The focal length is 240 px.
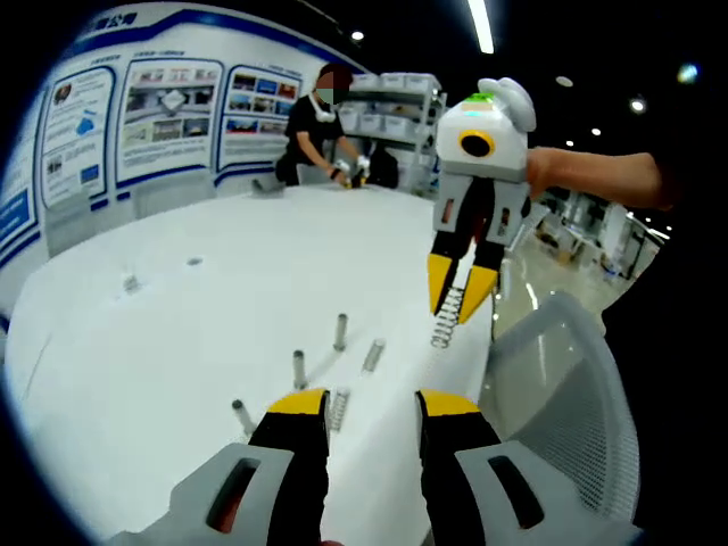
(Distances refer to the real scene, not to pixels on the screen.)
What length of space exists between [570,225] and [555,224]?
0.43 m

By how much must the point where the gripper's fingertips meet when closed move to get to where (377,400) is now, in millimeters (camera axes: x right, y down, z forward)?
(7, 85, 143)

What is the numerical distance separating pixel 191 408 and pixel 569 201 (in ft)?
22.59

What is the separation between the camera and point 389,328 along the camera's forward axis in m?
0.38

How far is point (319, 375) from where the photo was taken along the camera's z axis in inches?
10.91

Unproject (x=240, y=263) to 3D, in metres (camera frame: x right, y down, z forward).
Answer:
(-0.276, -0.034, 0.473)

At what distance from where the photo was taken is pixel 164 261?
41.8 centimetres

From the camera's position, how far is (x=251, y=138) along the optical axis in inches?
75.98

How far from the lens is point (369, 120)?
2307 millimetres

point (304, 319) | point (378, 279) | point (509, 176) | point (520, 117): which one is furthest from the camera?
point (378, 279)

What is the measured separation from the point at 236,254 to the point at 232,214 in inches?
13.92

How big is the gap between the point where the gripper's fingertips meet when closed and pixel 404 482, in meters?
0.15

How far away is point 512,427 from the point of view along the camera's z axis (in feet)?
0.74

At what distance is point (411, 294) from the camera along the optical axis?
0.49 m

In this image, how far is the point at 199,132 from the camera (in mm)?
1421

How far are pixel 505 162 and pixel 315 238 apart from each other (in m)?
0.57

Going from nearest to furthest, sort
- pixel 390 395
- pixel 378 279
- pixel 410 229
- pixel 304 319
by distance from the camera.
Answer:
pixel 390 395 < pixel 304 319 < pixel 378 279 < pixel 410 229

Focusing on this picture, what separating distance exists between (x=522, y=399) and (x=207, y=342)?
0.44 m

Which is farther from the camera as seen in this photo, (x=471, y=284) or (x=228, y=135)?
(x=228, y=135)

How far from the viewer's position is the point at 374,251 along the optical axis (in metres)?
0.64

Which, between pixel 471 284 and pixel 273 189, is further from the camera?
pixel 273 189

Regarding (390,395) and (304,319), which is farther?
(304,319)

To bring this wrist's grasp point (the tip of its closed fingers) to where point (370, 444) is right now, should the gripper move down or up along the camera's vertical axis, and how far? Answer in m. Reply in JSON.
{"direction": "down", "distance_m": 0.112}

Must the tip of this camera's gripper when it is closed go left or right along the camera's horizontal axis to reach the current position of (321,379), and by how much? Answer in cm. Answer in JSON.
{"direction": "left", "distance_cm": 6.0}

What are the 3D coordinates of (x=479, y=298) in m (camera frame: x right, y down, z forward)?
(0.082, 0.014, 0.164)

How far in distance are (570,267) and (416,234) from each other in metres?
4.68

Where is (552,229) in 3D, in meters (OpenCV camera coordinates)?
(4.367, -1.179, 4.405)
